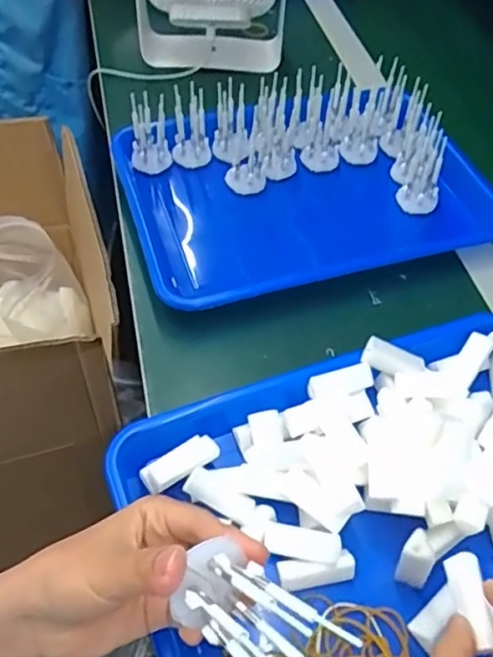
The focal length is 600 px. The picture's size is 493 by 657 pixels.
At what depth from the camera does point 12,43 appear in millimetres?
1030

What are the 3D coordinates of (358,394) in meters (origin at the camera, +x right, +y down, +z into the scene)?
(0.080, 0.047, 0.429)

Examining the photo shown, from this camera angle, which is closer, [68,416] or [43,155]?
[68,416]

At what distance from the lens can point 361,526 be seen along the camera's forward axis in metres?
0.385

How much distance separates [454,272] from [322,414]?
21.7cm

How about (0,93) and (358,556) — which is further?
(0,93)

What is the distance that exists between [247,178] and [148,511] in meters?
0.364

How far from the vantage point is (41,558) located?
0.300 meters

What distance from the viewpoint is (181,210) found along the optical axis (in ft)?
1.956

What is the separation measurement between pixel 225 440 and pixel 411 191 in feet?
1.005

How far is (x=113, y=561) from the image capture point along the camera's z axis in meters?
0.275

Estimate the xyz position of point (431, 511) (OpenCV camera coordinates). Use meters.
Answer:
(0.112, 0.111, 0.363)

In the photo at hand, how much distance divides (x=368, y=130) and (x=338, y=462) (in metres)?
0.381

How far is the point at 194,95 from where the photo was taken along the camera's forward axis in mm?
582

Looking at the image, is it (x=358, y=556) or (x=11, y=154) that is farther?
(x=11, y=154)

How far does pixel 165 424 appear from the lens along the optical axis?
41.0 cm

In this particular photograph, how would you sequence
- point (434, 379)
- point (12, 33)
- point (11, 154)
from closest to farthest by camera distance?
point (434, 379), point (11, 154), point (12, 33)

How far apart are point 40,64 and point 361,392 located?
864 millimetres

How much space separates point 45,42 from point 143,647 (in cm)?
97.0

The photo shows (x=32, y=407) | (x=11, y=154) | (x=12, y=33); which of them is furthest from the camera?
(x=12, y=33)

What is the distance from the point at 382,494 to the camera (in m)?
0.361

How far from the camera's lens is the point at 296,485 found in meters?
0.375

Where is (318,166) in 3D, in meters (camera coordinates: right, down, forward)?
(0.073, -0.163, 0.611)
